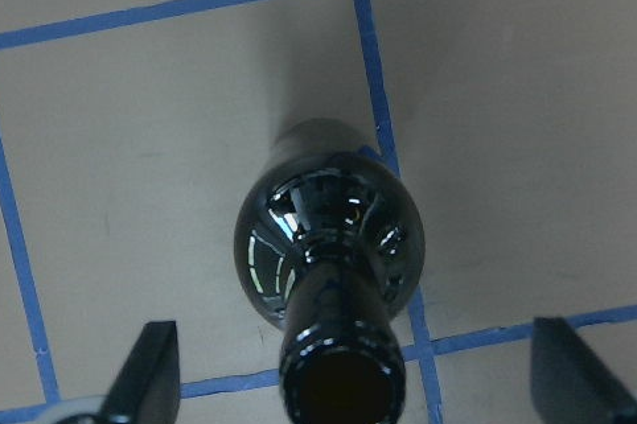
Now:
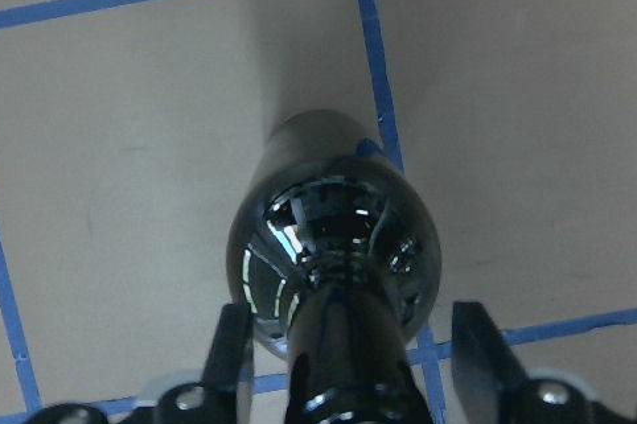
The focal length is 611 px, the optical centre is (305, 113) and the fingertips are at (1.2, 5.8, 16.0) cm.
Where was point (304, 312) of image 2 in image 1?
[300, 287]
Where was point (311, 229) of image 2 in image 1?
[308, 214]
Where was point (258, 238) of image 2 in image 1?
[261, 225]
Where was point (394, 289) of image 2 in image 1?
[380, 267]
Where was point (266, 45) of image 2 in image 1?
[272, 59]
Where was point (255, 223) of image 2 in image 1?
[259, 212]
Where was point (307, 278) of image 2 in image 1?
[303, 254]
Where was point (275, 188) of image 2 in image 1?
[276, 180]
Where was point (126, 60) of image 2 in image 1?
[143, 73]
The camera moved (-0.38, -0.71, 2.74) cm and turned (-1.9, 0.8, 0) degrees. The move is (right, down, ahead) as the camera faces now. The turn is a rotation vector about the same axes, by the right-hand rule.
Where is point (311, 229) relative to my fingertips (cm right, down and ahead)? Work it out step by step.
In image 1: (308, 214)
Lens distortion: small
Without the rotation = (308, 214) rotated by (1.9, -0.8, 0) degrees = (299, 193)
Parallax in y = 193 − 229 = -36 px
Pixels from centre = 193 − 113 = 80 px
Depth = (focal length × move down − pixels from centre × move ahead) / parallax = (611 × (-0.71) − 80 × 2.74) / (-36) = (-433.81 − 219.2) / (-36) = -653.01 / (-36) = 18.1 cm
Right of the camera = (x − centre x) × depth / focal length = (311 − 305) × 18.1 / 611 = 0.2 cm
Down from the camera = (y − centre y) × depth / focal length = (229 − 113) × 18.1 / 611 = 3.4 cm
Offset = (right, down, depth) − fingertips = (0.2, 3.4, 18.1) − (1.2, 5.8, 16.0) = (-1.0, -2.4, 2.1) cm
Between the fingers? no
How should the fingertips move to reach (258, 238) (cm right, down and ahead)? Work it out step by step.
In image 1: (261, 225)
Lens distortion: small
Without the rotation = (261, 225) rotated by (1.9, -0.8, 0) degrees = (253, 204)
Parallax in y = 204 − 238 = -34 px
Pixels from centre = 204 − 113 = 91 px
Depth = (focal length × move down − pixels from centre × move ahead) / parallax = (611 × (-0.71) − 91 × 2.74) / (-34) = (-433.81 − 249.34) / (-34) = -683.15 / (-34) = 20.1 cm
Right of the camera = (x − centre x) × depth / focal length = (258 − 305) × 20.1 / 611 = -1.5 cm
Down from the camera = (y − centre y) × depth / focal length = (238 − 113) × 20.1 / 611 = 4.1 cm
Offset = (right, down, depth) − fingertips = (-1.5, 4.1, 20.1) − (1.2, 5.8, 16.0) = (-2.7, -1.7, 4.1) cm
Between the fingers? no
